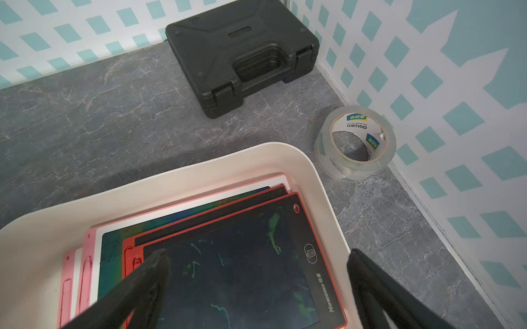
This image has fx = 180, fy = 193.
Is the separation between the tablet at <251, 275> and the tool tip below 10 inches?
yes
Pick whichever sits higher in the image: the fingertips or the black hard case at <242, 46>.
the black hard case at <242, 46>
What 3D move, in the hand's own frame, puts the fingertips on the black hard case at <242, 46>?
left: 1.3 inches, up: 4.3 inches, forward: 12.1 inches
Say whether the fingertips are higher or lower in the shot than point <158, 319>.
higher
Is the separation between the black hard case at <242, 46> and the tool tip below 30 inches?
yes
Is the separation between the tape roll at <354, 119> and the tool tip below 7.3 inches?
no
